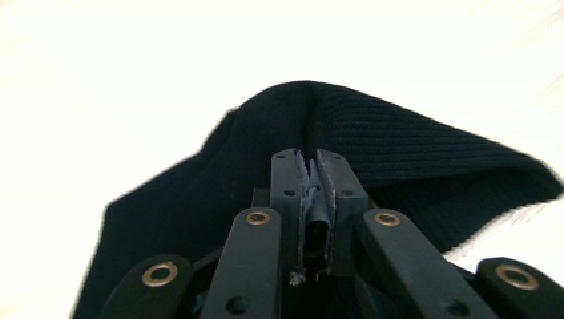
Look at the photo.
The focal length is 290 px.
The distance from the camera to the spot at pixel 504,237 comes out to 12.9 cm.
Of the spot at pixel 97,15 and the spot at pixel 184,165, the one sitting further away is the spot at pixel 97,15.
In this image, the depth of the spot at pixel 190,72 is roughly 18.9 cm.
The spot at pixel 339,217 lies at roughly 7.9 cm from the camera.
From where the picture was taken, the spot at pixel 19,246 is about 15.0 cm away.
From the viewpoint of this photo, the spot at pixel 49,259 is 14.6 cm away.
